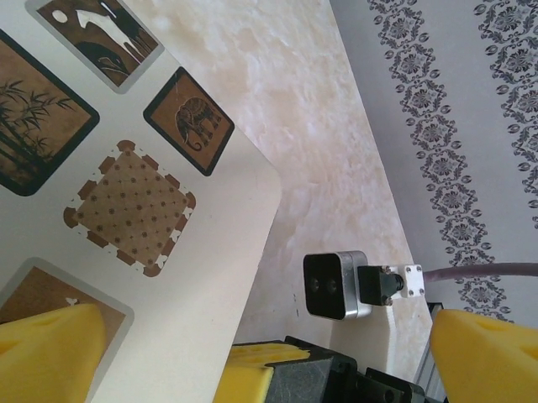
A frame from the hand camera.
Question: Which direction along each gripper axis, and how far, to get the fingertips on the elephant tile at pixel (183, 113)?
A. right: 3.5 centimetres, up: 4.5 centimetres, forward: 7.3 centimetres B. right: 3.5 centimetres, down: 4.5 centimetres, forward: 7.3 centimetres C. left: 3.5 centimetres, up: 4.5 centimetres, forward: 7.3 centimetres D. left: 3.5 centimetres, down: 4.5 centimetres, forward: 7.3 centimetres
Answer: C

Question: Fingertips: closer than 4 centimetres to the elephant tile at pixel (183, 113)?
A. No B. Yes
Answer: A

